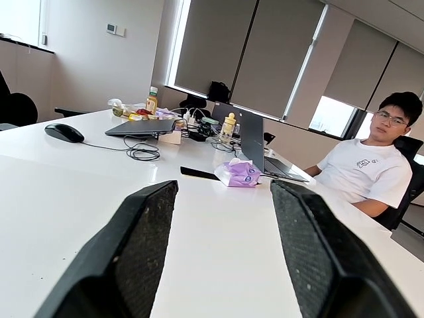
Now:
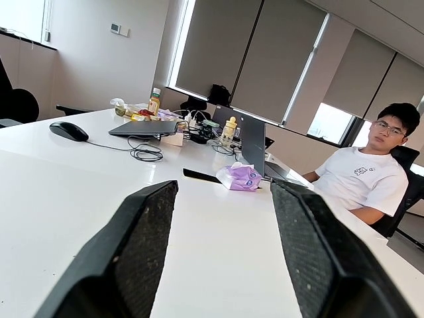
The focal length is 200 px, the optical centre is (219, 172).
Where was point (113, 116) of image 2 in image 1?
[111, 116]
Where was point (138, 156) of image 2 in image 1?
[134, 156]
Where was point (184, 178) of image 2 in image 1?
[182, 176]
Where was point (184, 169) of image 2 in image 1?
[181, 167]
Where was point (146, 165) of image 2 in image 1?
[143, 164]
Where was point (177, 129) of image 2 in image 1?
[175, 127]
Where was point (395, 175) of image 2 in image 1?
[399, 166]
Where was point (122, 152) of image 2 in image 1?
[118, 152]
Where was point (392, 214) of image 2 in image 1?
[396, 206]
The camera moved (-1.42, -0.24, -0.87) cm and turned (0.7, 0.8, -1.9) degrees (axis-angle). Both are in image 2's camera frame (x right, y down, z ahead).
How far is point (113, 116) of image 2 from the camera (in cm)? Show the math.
Same point in image 1: (111, 116)
Lens distortion: small
With the camera's turn undone = (111, 116) rotated by (-0.7, -0.8, 1.9) degrees = (110, 115)
Shift in x = 110 - 113 = -3 px, too small to triangulate
Depth by eye ≈ 102.7 cm
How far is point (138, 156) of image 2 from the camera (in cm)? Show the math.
Same point in image 1: (134, 156)
Lens distortion: small
With the camera's turn undone = (134, 156) rotated by (-0.7, -0.8, 1.9) degrees = (131, 155)
Shift in x = 131 - 138 = -7 px, too small to triangulate
Depth by eye ≈ 62.2 cm
